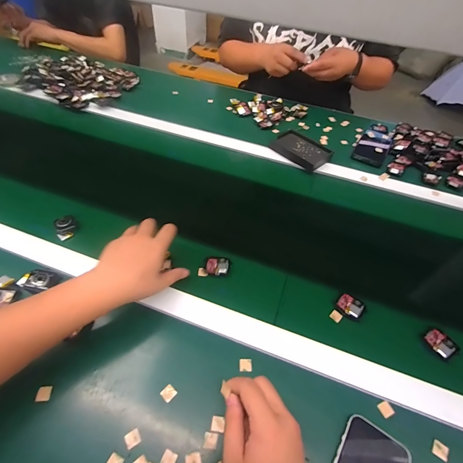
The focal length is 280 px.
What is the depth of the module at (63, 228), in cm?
50.5
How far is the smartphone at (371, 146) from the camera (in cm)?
73.9
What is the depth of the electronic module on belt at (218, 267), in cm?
47.5
